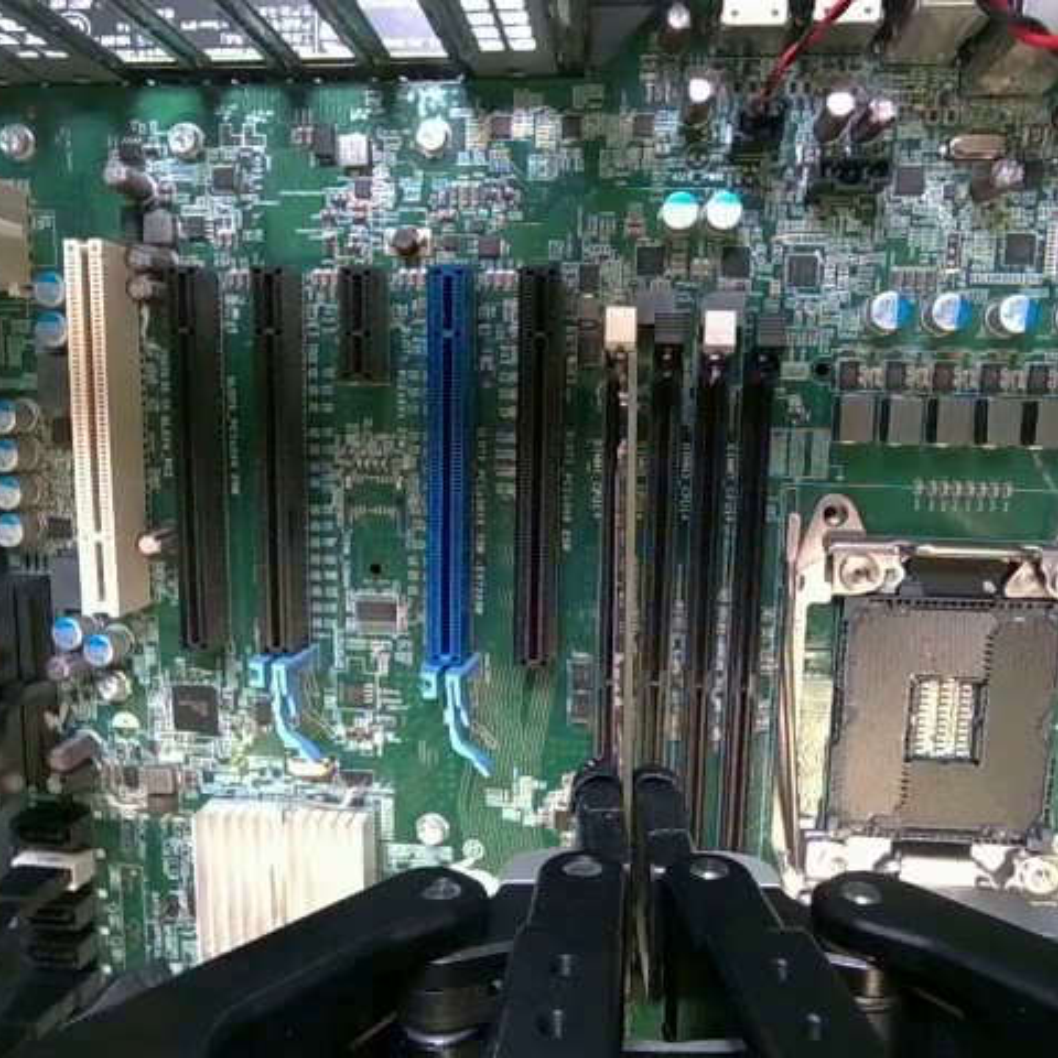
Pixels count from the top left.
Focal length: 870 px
[request] Ignoring left and right, is the green motherboard located at (x=373, y=474) up or down from the empty processor socket in the picture?
[reply] up
[request] Which horizontal direction should the empty processor socket be moved so that it is in the centre of the image, not off to one side?
[reply] left
[request] From the camera's view, to reach the empty processor socket, which way must the ram travel horizontally?
[reply] right
[request] In the wrist camera image, does the green motherboard located at (x=373, y=474) need to be moved right or left to be at the empty processor socket?
[reply] right
[request] Considering only width, is the empty processor socket too wide to pass between fingers opened to 3.4 inches?
[reply] no
